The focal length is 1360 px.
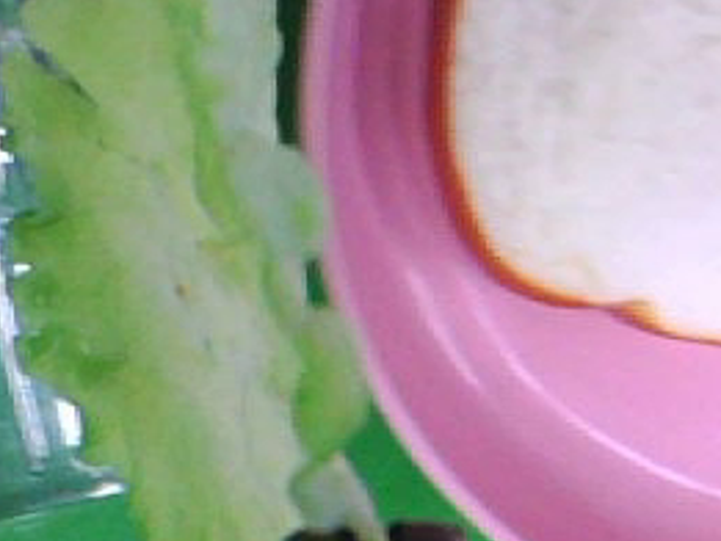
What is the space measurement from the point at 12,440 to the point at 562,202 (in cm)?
10.9

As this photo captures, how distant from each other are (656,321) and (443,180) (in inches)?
1.73

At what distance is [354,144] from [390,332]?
32 mm

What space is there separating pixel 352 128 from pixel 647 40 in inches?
1.97

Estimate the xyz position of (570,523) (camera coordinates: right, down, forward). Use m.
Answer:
(0.037, 0.045, 0.243)

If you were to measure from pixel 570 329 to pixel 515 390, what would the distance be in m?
0.01

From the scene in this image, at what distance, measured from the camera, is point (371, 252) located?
0.23 m

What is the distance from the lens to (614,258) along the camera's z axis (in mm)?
230

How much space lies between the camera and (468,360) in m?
0.24

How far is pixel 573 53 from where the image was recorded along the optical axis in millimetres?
220

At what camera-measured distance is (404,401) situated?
0.23m

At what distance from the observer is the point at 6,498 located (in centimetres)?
25.4

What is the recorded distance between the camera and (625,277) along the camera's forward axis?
23.1 cm

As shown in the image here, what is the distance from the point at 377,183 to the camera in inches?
9.05

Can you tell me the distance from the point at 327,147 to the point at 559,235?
0.141 ft

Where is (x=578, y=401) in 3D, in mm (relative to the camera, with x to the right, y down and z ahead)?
(40, 24, 249)

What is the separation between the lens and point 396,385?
227 millimetres

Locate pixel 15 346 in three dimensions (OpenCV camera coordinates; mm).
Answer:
(-62, 14, 245)
